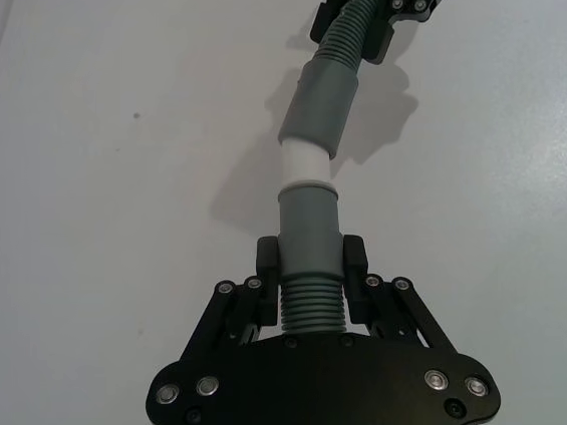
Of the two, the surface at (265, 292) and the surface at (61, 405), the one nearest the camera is the surface at (265, 292).
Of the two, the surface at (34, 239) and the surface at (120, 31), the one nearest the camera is the surface at (34, 239).
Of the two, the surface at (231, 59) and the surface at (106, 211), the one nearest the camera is the surface at (106, 211).
